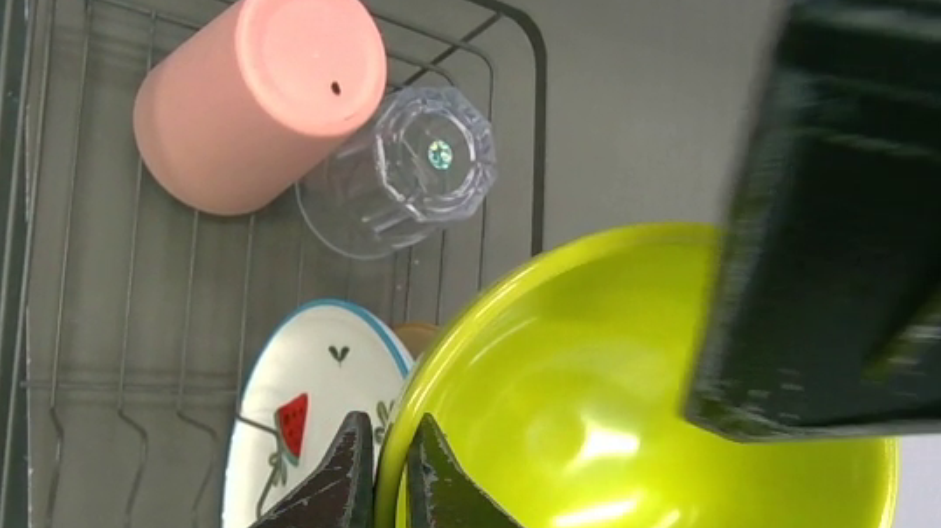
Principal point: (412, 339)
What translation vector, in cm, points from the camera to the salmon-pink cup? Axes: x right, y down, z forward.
(-5.3, -8.8, 24.4)
